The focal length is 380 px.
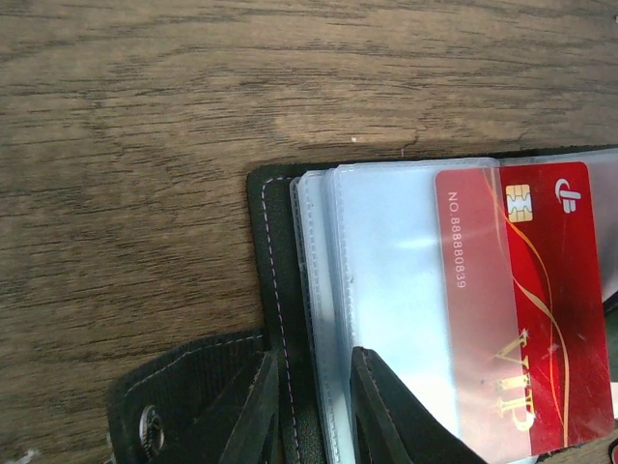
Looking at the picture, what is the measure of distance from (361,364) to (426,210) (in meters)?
0.05

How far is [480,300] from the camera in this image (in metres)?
0.11

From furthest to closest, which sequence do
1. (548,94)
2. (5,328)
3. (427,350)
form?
(548,94)
(427,350)
(5,328)

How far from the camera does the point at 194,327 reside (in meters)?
0.10

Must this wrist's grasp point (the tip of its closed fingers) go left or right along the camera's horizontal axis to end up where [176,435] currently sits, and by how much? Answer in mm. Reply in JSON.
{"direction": "left", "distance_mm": 33}

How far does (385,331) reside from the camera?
99mm

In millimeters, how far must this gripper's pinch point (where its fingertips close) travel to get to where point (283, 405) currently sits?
12

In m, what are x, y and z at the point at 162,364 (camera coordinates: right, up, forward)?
(-0.036, -0.031, 0.091)

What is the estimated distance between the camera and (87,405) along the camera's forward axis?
8.6cm

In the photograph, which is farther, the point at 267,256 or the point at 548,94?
the point at 548,94

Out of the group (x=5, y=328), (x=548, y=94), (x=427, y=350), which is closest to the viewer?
(x=5, y=328)

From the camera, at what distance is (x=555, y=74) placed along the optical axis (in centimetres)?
14.5

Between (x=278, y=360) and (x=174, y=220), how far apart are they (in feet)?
0.14

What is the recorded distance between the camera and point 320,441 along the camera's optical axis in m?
0.10

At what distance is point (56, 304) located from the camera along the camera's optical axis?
85 mm

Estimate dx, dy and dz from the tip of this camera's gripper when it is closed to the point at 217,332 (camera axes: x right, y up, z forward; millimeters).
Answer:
(-25, 10, 2)

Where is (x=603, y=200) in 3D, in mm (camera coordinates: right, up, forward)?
(95, 11, 122)

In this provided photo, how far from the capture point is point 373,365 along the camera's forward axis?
0.267 ft

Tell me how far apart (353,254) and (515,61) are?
102 millimetres

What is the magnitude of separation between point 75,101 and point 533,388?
0.14m

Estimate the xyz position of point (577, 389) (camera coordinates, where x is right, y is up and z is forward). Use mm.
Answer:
(81, -47, 114)

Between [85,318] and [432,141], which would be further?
[432,141]

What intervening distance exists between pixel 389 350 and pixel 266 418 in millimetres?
36

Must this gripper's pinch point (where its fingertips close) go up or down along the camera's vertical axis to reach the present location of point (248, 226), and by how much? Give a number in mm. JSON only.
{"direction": "up", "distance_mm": 37}

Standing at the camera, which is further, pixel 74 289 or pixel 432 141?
pixel 432 141

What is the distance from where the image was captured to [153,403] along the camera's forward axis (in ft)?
0.29

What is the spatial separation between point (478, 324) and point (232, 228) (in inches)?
2.90
